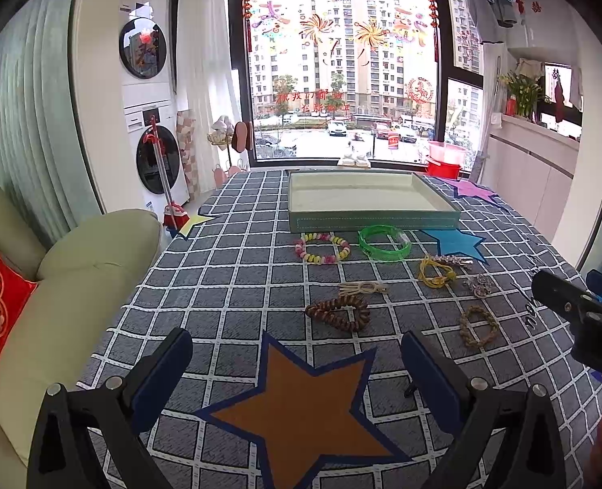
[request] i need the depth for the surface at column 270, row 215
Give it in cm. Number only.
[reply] 42.5
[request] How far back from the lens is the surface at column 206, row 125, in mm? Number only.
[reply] 1781
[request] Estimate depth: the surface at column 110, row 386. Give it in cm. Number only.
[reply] 5.3
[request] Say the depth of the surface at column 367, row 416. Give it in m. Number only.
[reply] 0.148
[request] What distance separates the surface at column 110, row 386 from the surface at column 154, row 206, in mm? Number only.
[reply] 1688
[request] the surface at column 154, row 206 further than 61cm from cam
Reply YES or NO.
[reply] YES
